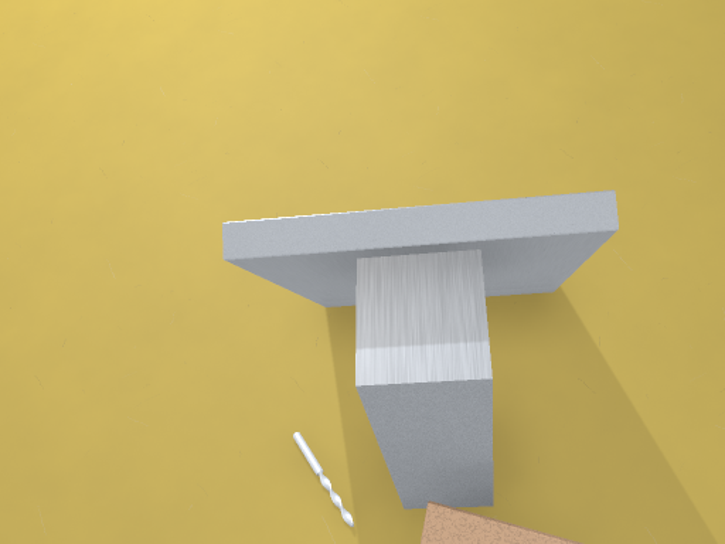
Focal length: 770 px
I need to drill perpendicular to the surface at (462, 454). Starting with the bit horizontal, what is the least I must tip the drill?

0 deg

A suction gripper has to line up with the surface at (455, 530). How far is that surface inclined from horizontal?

33 deg

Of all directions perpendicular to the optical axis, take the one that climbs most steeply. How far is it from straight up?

58 deg

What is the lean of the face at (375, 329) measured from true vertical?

90 deg

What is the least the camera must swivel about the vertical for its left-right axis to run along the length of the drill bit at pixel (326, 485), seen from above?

58 deg

